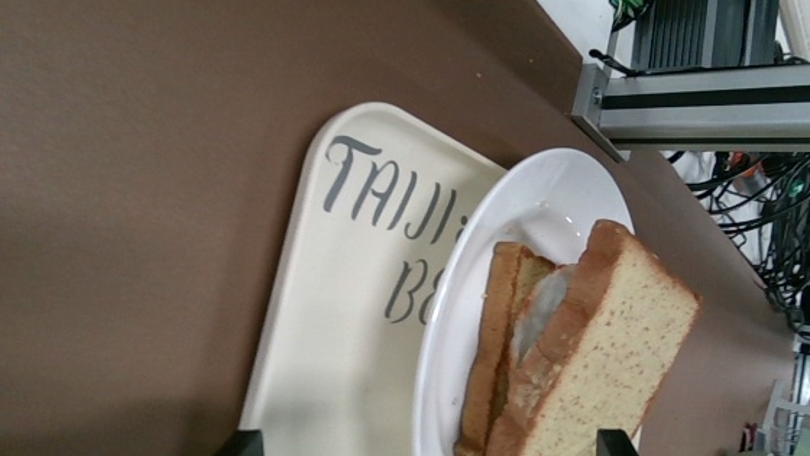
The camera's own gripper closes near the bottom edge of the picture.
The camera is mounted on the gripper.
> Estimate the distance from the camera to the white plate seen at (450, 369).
11.0 inches
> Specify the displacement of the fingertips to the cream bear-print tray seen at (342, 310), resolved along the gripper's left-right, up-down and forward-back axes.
1.6 inches left, 1.0 inches up and 2.5 inches forward
